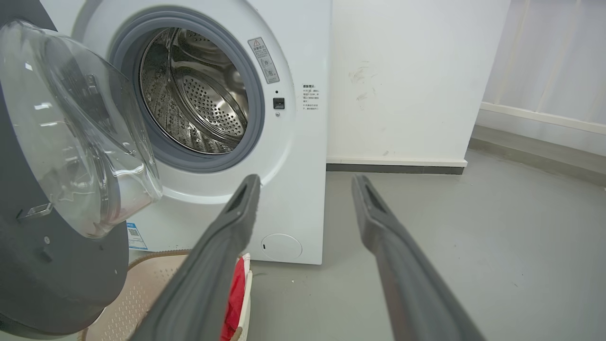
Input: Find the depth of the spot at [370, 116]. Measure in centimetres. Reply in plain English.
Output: Estimated at 105.0 cm.
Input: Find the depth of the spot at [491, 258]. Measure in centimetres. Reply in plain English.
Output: Estimated at 71.1 cm.
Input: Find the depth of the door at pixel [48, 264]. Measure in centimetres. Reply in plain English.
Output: Estimated at 18.7 cm.
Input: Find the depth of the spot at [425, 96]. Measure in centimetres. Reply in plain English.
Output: Estimated at 98.9 cm.
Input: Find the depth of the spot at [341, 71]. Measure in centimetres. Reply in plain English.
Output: Estimated at 97.0 cm.
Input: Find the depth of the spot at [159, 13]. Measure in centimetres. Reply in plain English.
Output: Estimated at 41.5 cm.
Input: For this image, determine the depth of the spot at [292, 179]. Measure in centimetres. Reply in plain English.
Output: The camera is 53.9 cm from the spot at [292, 179].
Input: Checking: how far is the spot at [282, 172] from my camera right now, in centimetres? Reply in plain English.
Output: Around 53.2 cm.
